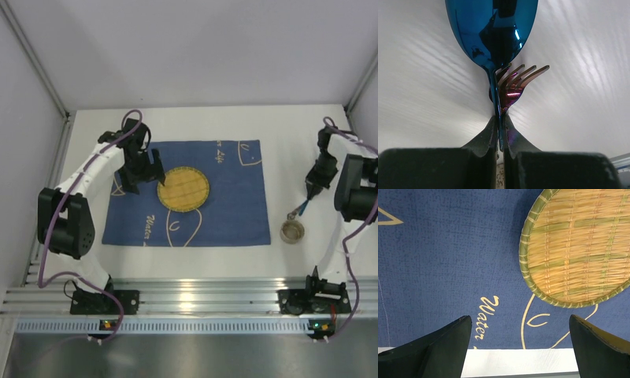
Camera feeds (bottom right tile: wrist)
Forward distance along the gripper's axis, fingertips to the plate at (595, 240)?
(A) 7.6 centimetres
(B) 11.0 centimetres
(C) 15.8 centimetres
(B)

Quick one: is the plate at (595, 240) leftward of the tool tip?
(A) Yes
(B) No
(B)

